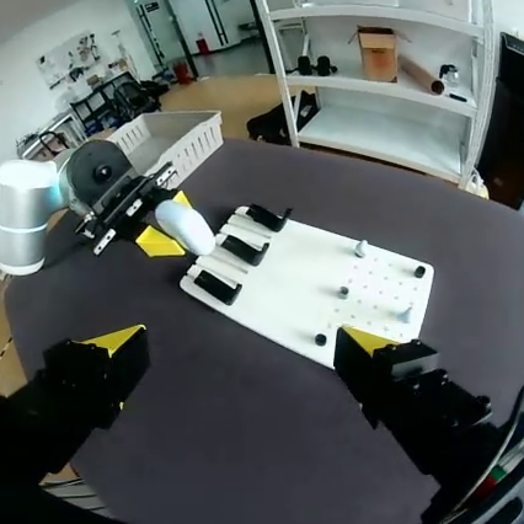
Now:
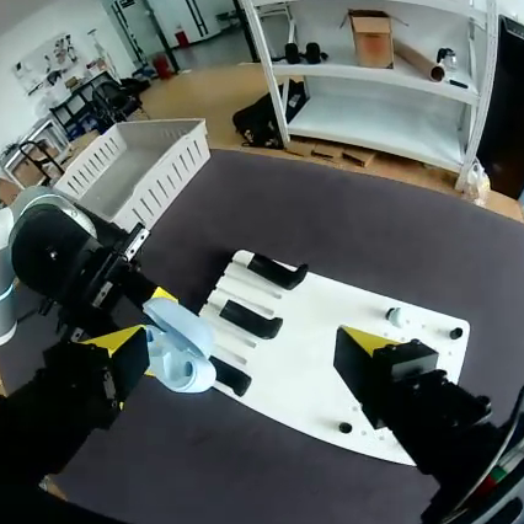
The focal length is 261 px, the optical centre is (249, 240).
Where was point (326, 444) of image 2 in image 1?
[301, 357]
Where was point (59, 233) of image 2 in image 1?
[110, 157]
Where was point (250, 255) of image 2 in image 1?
[248, 208]
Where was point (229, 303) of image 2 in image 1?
[228, 237]
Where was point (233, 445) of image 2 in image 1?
[219, 359]
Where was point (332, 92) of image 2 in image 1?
[341, 104]
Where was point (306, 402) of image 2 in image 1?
[286, 318]
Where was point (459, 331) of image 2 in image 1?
[422, 270]
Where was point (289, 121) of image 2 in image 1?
[300, 129]
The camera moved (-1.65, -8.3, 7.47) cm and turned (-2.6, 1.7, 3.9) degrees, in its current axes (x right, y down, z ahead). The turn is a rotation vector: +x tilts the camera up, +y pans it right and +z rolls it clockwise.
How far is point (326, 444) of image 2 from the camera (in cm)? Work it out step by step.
In image 1: (301, 357)
Lens distortion: too large to triangulate
Depth: about 18.2 cm
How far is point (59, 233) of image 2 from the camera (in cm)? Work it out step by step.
In image 1: (110, 157)
Lens distortion: too large to triangulate
Depth: about 16.5 cm
